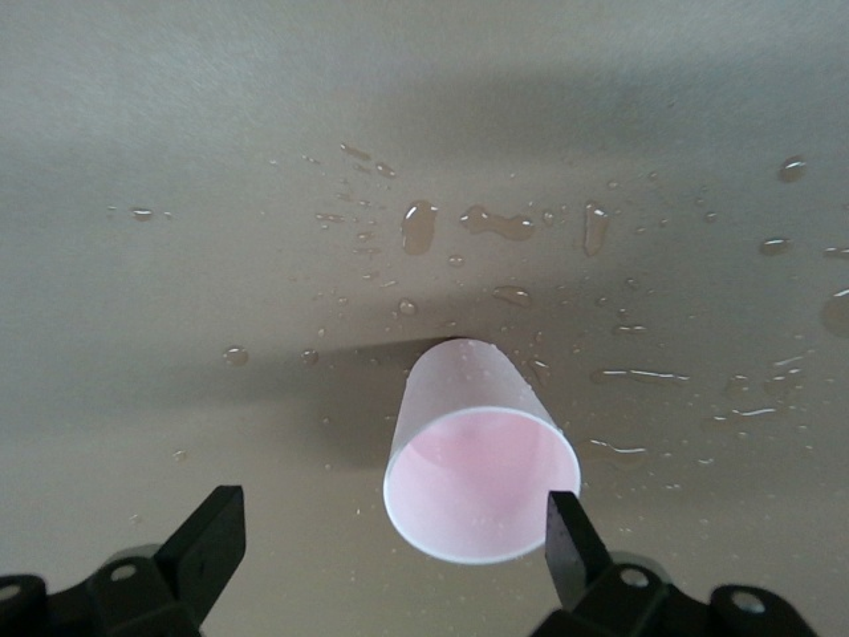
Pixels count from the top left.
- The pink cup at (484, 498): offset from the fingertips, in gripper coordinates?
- right: 3.6 centimeters, down: 2.6 centimeters and forward: 7.4 centimeters
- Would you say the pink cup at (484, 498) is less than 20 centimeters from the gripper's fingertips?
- yes
